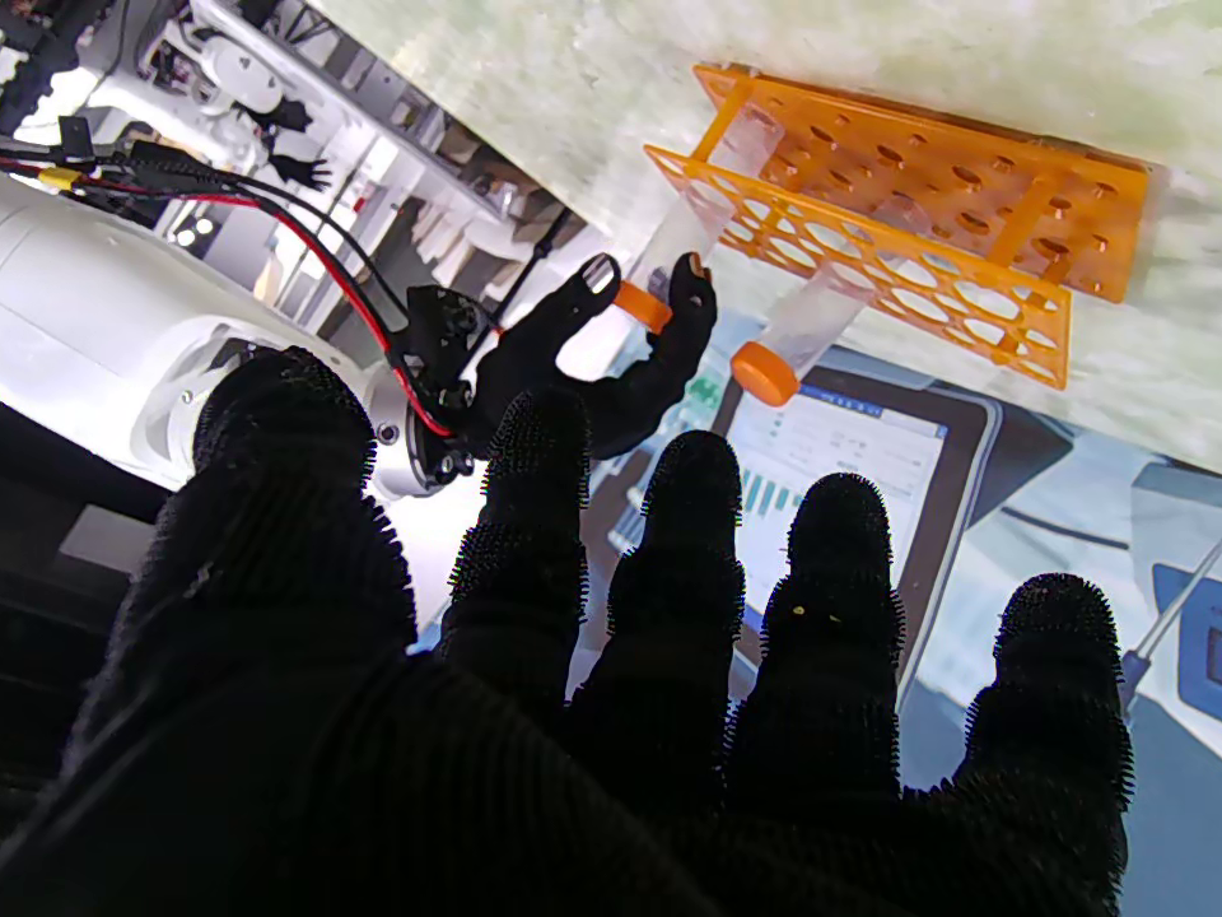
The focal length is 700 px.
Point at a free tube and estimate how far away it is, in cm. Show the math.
Pixel: (766, 375)
Edge pixels: (750, 392), (843, 279)
Size in pixels = sqrt((843 - 750)^2 + (392 - 279)^2) = 146 px
True size: about 7.2 cm
Depth = focal length * true size / size in pixels = 700 * 7.2 / 146 = 34.5 cm
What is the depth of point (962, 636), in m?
0.644
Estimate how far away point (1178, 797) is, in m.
0.488
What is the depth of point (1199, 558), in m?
0.545
